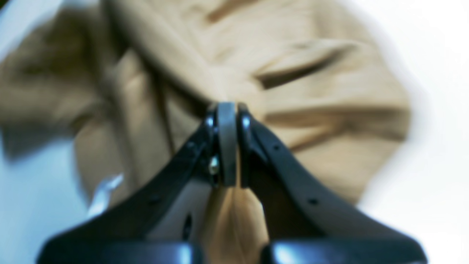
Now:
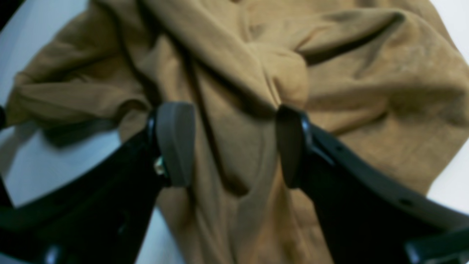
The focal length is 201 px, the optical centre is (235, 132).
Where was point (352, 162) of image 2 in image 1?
[279, 161]
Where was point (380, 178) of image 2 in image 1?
[299, 171]
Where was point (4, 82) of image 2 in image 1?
out of view
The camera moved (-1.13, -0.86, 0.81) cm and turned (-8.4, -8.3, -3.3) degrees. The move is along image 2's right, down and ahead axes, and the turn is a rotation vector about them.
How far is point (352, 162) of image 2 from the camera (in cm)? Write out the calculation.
In image 1: (279, 161)
Lens distortion: small
Corrected for the turn = (279, 161) rotated by (8.4, 8.3, 3.3) degrees = (309, 135)
Parallax in x = 309 − 352 = -43 px
Pixels from centre = 309 − 235 = 74 px
Depth = (focal length × move right − pixels from centre × move ahead) / parallax = (201 × (-1.13) − 74 × 0.81) / (-43) = (-227.13 − 59.94) / (-43) = -287.07 / (-43) = 6.7 cm
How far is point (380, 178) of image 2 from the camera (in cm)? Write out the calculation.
In image 1: (299, 171)
Lens distortion: small
Corrected for the turn = (299, 171) rotated by (8.4, 8.3, 3.3) degrees = (330, 147)
Parallax in x = 330 − 380 = -50 px
Pixels from centre = 330 − 235 = 95 px
Depth = (focal length × move right − pixels from centre × move ahead) / parallax = (201 × (-1.13) − 95 × 0.81) / (-50) = (-227.13 − 76.95) / (-50) = -304.08 / (-50) = 6.1 cm
